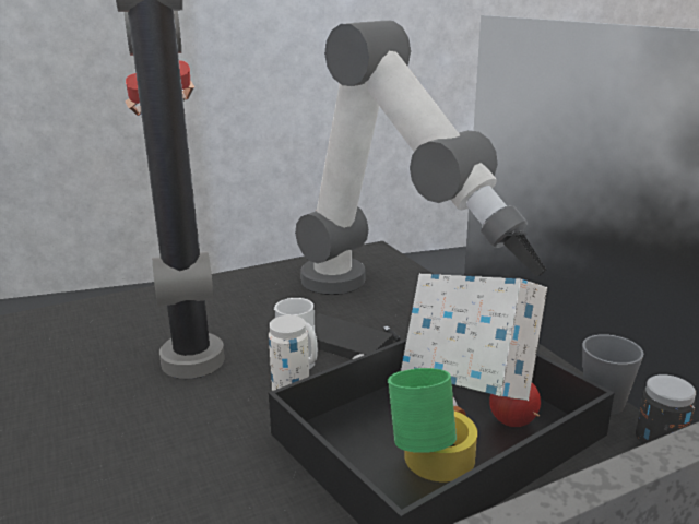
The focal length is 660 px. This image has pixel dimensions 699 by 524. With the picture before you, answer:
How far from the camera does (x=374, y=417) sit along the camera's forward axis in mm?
1026

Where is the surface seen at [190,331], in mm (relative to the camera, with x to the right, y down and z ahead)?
(-269, 117, 1122)

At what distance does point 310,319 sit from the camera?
1.129 metres

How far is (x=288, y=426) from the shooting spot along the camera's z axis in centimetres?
93.4

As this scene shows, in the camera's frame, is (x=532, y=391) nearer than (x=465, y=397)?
Yes

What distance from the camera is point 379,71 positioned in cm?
118.3

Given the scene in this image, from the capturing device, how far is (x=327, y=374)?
101.5cm

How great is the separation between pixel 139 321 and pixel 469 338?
0.695 m

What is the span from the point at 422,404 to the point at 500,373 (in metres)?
0.140

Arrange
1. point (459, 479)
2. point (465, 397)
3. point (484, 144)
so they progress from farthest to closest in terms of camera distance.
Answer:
point (484, 144)
point (465, 397)
point (459, 479)

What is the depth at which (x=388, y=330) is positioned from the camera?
49.72 inches

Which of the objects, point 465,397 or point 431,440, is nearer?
point 431,440

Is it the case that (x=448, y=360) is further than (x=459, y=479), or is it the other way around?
(x=448, y=360)

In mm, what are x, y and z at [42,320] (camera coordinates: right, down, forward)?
(-620, 118, 1338)

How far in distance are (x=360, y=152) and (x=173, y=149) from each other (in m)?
0.415

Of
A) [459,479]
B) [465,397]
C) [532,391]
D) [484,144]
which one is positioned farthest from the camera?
[484,144]

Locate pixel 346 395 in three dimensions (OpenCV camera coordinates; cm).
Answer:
(-0.4, 21.3, 105.5)

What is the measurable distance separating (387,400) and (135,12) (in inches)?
27.29

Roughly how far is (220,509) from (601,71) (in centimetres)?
108.3

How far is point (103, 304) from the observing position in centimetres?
140.2

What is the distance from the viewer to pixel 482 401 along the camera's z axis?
1062 mm

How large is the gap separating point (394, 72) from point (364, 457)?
0.662 metres

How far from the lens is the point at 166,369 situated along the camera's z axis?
3.736 feet
